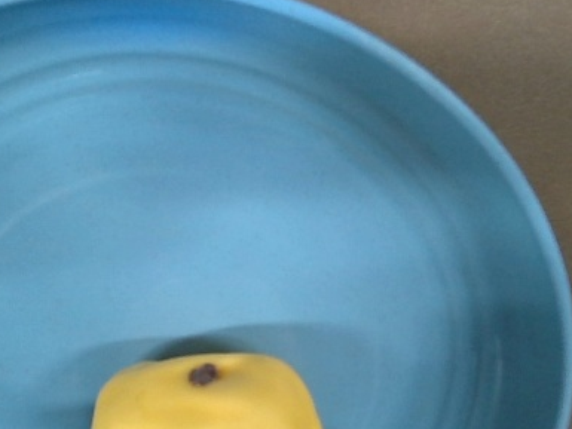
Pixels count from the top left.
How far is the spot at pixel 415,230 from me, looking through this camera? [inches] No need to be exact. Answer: Approx. 5 in.
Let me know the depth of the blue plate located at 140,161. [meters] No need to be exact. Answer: Approx. 0.13 m.
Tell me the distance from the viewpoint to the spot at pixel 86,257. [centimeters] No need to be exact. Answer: Approx. 13 cm.
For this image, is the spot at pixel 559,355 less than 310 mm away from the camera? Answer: Yes.
